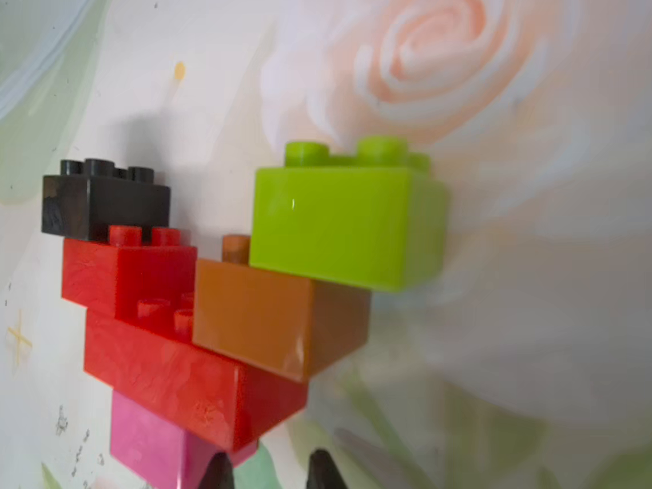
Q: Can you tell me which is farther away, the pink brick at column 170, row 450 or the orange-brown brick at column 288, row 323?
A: The pink brick, I'd say.
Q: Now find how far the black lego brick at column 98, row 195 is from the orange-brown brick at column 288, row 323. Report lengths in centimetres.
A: approx 7.7 centimetres
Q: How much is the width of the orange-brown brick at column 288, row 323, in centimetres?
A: Around 2.0 centimetres, I'd say.
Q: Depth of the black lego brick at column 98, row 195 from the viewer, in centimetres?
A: The camera is 12.1 centimetres from the black lego brick at column 98, row 195.
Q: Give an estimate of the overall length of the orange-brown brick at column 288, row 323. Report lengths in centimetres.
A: close to 4.2 centimetres
